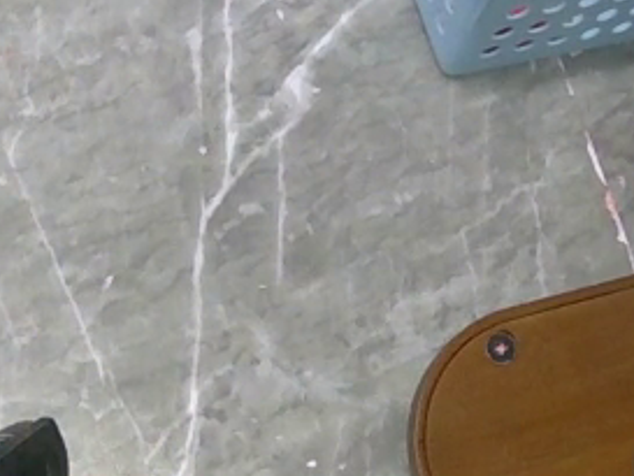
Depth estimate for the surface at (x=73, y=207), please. 37.8 centimetres
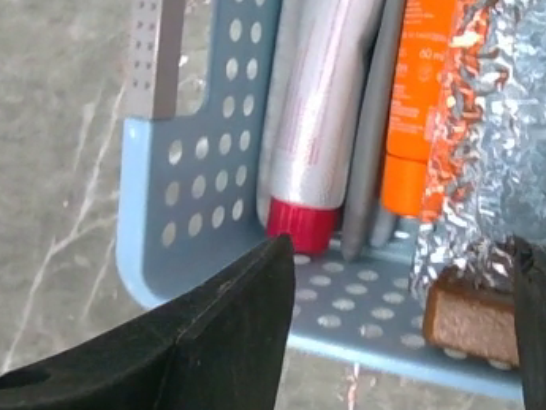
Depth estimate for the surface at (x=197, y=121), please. 26.0 centimetres
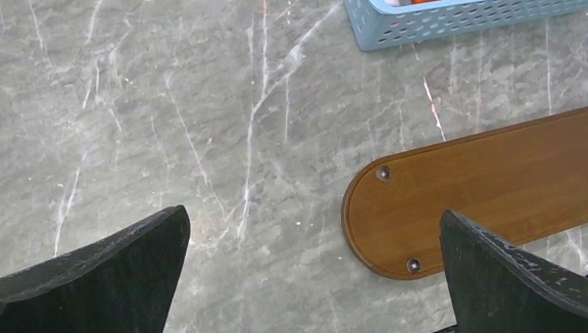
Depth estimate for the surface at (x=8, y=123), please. 35.3 centimetres
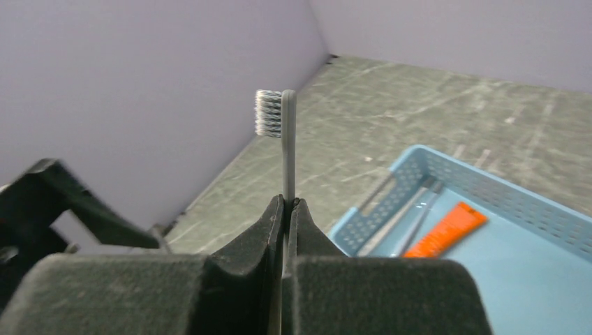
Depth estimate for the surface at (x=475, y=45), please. 57.2 centimetres
